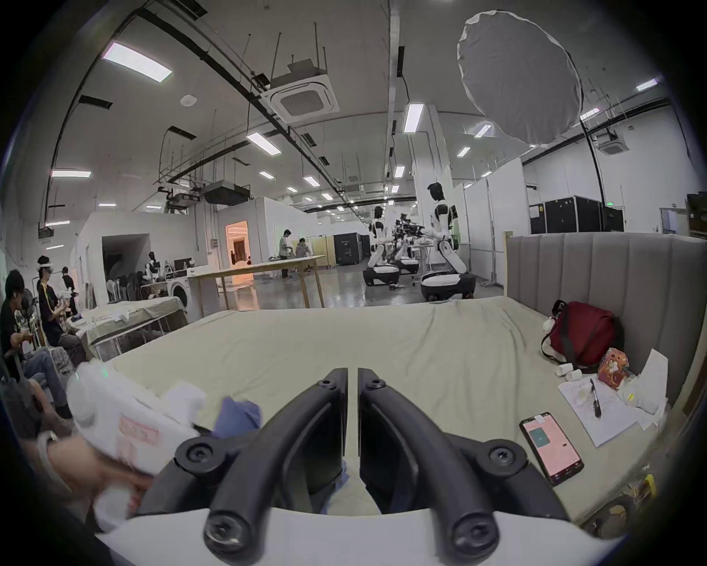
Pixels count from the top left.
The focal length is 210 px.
- Could you check which is nearer to the camera, point 498,296 or point 430,234? Use a full sentence.
- Point 498,296 and point 430,234 differ in depth, and the closer of them is point 498,296.
- Judge whether point 457,259 lies more than 5.8 metres away from the camera.
- no
- Give the depth of point 183,288 relative to the camera. Use a full sentence.
- Seen from the camera, point 183,288 lies at a depth of 2.27 metres.
